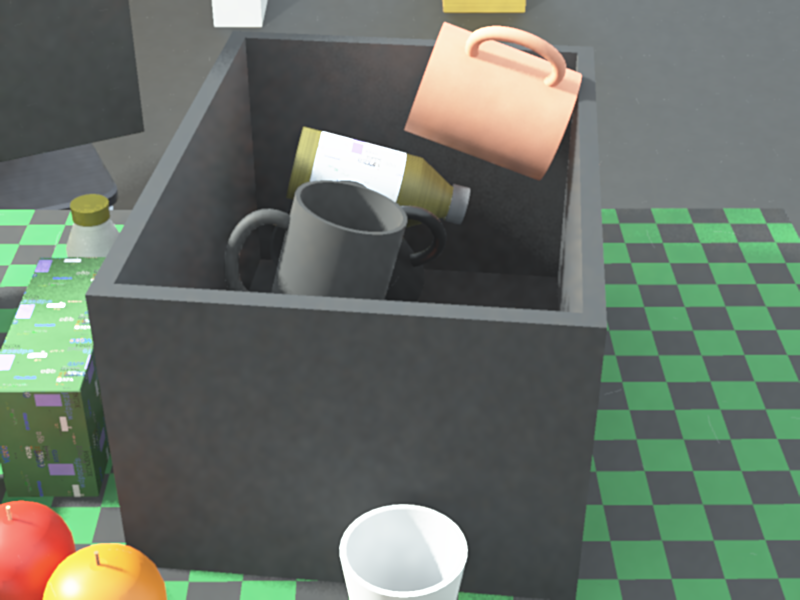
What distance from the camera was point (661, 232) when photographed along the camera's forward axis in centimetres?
122.5

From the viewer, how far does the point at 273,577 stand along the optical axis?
0.85m

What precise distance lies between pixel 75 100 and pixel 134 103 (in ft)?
0.17

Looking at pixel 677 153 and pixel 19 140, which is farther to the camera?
pixel 677 153

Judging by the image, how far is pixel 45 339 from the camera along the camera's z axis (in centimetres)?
91.1

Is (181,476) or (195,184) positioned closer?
(181,476)

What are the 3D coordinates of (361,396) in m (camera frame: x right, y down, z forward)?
(-0.023, 0.057, 0.758)

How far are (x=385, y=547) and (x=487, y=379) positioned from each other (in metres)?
0.14

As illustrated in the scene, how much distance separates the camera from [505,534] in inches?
31.81

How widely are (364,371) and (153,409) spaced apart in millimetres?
137

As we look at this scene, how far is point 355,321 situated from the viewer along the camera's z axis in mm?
728

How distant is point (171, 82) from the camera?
3.68 meters

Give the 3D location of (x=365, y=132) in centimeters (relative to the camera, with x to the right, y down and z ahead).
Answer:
(-3.0, -14.4, 109.3)

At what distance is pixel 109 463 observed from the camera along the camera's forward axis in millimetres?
947

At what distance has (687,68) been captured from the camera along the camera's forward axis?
12.382 ft

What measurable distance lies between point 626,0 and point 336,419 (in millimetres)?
3707
